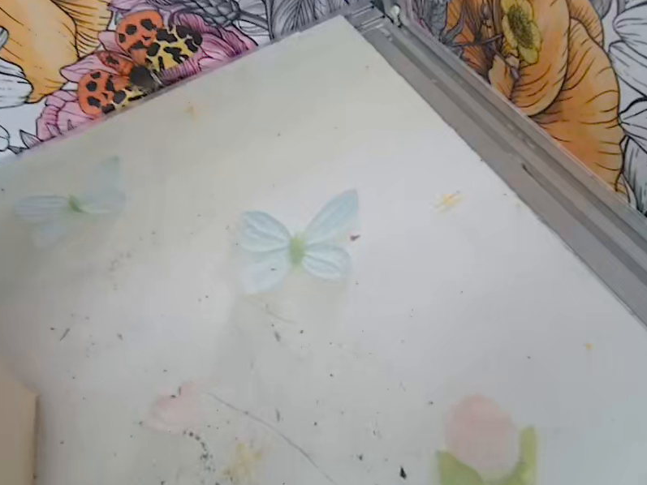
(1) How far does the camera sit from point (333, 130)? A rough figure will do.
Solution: Estimated at 51cm.
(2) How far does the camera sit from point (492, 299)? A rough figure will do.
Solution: Estimated at 36cm.
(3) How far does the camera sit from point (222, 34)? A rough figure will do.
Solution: Estimated at 65cm.
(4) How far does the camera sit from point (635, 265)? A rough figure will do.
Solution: Estimated at 37cm.
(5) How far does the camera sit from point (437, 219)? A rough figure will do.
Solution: Estimated at 41cm.
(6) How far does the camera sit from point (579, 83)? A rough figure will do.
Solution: Estimated at 43cm.
